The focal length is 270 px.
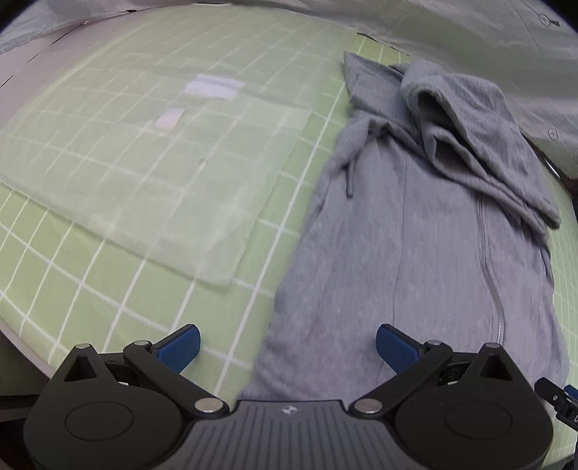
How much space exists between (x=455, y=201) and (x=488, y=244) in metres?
0.057

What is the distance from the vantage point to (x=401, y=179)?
0.726 ft

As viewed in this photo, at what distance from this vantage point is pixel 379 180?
0.702 ft

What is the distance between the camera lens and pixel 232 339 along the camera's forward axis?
149 mm

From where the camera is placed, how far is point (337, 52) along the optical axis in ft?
1.042

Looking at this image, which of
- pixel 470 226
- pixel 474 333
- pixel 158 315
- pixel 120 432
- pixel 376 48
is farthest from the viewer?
pixel 376 48

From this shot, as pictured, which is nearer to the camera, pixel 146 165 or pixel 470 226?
pixel 146 165

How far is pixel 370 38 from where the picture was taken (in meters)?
0.389

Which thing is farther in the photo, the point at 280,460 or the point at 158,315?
the point at 158,315

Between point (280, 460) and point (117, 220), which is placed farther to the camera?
point (117, 220)

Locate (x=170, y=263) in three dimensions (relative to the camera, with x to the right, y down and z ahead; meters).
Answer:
(-0.076, 0.004, 0.158)

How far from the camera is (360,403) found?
58 millimetres

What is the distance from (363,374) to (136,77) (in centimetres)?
37.1

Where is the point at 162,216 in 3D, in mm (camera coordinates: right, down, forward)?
(-88, -28, 167)

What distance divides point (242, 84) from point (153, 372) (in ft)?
0.909

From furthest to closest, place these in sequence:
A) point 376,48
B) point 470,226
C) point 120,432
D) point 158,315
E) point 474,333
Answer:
point 376,48, point 470,226, point 474,333, point 158,315, point 120,432

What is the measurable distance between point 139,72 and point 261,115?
0.181 metres

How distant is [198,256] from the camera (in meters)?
0.163

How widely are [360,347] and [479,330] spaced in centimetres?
11.6

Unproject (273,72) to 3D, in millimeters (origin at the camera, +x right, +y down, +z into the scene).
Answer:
(-19, -216, 258)

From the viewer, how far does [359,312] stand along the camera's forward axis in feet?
0.539

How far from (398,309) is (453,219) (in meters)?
0.118

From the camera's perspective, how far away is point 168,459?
0.037m
